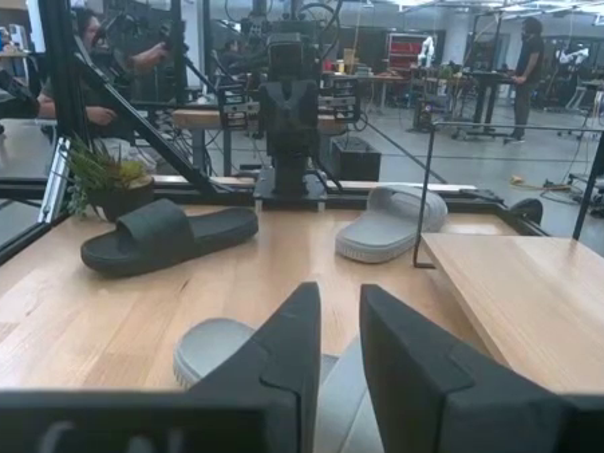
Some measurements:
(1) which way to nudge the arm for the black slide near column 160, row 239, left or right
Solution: left
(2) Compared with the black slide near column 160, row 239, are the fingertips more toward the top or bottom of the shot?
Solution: bottom
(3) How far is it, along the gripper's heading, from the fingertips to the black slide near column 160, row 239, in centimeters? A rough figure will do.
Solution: 38
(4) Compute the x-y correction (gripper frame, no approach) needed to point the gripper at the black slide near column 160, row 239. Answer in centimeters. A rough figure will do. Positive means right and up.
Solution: (-18, -12)
